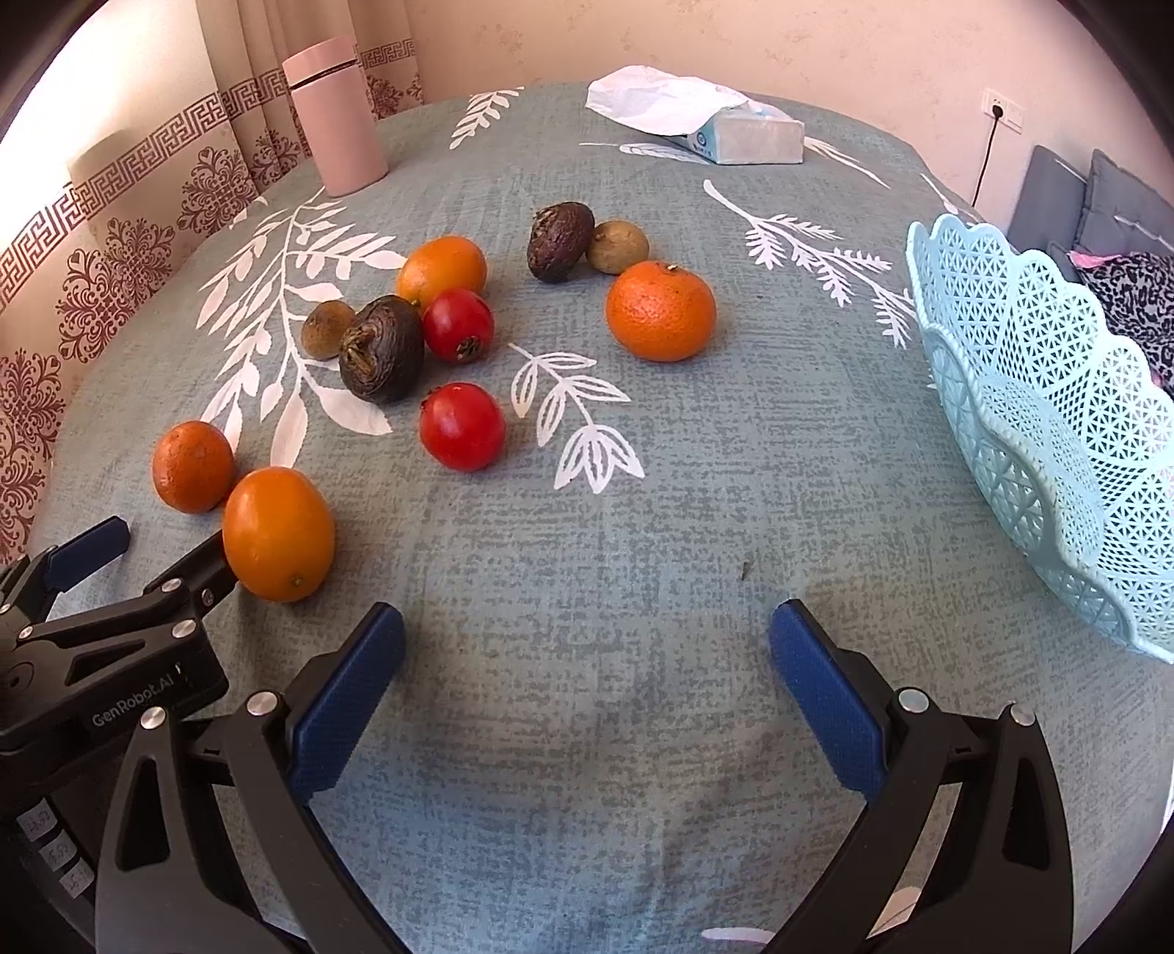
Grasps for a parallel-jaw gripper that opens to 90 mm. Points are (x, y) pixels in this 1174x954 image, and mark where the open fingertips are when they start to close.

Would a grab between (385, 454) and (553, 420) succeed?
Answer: Yes

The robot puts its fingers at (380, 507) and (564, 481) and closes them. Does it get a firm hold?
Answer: No

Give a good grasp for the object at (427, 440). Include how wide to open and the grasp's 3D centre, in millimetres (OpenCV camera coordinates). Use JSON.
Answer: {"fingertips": [[398, 472], [536, 411]], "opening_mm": 49, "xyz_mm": [-37, -13, 142]}

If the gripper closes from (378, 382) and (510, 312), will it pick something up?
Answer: No

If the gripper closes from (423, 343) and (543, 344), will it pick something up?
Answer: No

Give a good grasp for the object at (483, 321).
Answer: [[322, 398], [527, 327]]

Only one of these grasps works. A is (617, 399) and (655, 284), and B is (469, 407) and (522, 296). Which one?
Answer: A

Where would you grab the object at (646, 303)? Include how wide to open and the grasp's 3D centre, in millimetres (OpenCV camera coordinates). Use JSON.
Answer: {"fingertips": [[556, 316], [769, 353]], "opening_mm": 84, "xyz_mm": [30, -56, 162]}

